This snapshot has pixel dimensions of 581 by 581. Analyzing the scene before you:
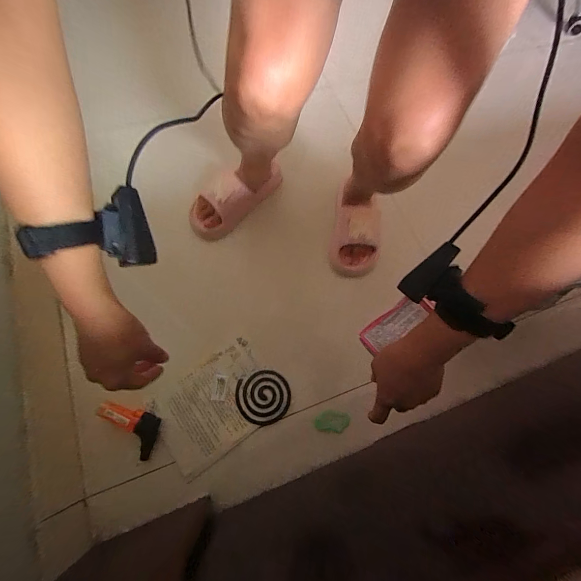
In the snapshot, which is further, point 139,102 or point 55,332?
point 139,102

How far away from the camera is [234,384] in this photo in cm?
56.4

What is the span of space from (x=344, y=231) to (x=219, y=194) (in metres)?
0.284

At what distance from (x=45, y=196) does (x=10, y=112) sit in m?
0.052

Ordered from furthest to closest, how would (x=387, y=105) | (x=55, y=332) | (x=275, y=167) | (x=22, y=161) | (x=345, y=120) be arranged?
(x=345, y=120), (x=275, y=167), (x=55, y=332), (x=387, y=105), (x=22, y=161)

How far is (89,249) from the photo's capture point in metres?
0.245

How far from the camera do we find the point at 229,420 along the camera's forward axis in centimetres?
53.9

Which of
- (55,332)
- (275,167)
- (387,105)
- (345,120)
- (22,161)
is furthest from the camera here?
(345,120)

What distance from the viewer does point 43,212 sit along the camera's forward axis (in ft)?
0.721

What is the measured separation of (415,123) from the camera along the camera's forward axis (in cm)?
26.6

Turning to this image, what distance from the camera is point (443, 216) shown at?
2.307 ft

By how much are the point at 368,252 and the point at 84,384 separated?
0.620m

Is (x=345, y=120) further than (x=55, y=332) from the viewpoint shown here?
Yes

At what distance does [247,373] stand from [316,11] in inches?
20.50

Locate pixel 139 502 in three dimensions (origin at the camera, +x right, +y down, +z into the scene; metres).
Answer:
(-0.240, 0.337, 0.477)

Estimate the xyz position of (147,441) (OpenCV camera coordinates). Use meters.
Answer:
(-0.239, 0.253, 0.501)

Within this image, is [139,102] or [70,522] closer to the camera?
[70,522]

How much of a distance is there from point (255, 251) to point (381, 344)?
0.611 m

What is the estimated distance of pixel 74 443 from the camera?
0.501m

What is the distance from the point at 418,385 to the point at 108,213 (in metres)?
0.358

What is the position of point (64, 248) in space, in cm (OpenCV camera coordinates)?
(-17.4, -3.2, 23.0)

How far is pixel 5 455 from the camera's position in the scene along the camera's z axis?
1.869ft

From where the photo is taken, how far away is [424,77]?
258 mm
